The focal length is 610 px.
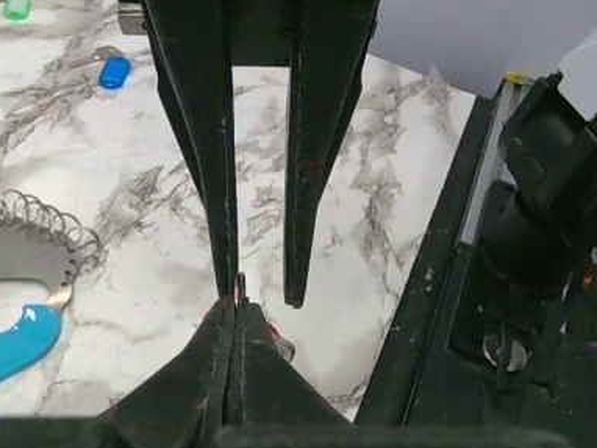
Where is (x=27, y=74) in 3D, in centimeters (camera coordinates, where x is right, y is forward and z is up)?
(-23.8, 52.4, 13.1)

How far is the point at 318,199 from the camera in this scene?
0.153 metres

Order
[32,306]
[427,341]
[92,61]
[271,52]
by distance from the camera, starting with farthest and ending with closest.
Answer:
1. [92,61]
2. [427,341]
3. [32,306]
4. [271,52]

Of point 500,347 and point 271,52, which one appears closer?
point 271,52

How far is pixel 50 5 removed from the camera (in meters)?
0.613

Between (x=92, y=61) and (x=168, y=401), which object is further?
(x=92, y=61)

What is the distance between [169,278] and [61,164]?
135 mm

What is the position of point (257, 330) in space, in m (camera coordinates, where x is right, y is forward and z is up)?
(-0.008, 0.123, -0.022)

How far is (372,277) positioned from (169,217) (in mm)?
153

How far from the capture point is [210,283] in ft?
1.333

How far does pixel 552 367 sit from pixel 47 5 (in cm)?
56.7

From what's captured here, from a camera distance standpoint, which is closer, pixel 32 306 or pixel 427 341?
pixel 32 306

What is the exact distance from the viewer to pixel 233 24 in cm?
14.5

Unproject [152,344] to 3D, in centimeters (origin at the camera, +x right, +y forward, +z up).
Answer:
(-8.8, 36.3, -7.3)

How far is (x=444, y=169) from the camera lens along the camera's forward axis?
0.555 m

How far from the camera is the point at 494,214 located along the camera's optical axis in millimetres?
517

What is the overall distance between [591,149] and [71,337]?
1.044 ft

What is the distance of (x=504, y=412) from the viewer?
15.08 inches

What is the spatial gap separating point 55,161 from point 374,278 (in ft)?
0.834

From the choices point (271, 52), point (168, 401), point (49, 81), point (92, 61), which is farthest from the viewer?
point (92, 61)

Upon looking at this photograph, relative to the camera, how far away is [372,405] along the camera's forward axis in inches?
14.56

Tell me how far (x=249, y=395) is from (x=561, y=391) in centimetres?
37.2

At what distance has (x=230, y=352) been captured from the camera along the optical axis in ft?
0.358
